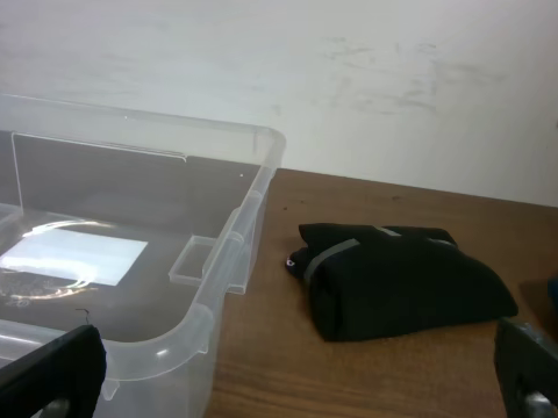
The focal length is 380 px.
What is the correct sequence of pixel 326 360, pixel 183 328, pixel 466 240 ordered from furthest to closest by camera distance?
pixel 466 240
pixel 326 360
pixel 183 328

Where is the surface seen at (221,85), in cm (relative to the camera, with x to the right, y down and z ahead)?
(-9.0, -19.4, 59.0)

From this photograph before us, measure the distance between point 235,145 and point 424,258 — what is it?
212mm

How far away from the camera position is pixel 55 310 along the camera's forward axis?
320mm

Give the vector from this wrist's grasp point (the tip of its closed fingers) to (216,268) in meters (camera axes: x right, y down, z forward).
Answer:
(-0.032, -0.004, 0.095)

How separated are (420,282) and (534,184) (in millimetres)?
413

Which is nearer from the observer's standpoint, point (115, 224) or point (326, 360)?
point (326, 360)

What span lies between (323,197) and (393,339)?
0.267 m

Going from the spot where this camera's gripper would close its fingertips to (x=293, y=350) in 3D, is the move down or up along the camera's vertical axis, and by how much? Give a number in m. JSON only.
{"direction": "down", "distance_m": 0.081}

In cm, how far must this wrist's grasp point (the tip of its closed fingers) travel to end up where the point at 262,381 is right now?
20.8

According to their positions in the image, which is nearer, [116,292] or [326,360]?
[326,360]

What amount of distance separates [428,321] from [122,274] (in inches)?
11.39

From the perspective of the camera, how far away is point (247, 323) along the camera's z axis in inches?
12.96

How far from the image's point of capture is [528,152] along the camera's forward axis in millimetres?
587

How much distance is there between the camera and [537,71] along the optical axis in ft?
1.745

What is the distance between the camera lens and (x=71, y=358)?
0.255 ft

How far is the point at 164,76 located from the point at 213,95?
82mm

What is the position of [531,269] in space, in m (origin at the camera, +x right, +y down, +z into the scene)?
(0.304, 0.073, 0.446)

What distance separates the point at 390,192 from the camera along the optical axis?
0.598 meters

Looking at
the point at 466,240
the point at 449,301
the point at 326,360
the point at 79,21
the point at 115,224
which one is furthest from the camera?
the point at 79,21

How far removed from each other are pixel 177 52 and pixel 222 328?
43.7 centimetres

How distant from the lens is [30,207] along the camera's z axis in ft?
1.449

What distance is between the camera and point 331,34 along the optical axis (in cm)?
53.8

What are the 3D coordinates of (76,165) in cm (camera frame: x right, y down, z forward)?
(-21.6, -4.6, 40.1)

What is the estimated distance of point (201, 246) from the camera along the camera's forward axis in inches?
16.58

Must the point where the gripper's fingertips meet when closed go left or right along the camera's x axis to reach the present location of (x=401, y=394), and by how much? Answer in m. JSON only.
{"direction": "right", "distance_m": 0.091}

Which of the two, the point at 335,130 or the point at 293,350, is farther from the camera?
the point at 335,130
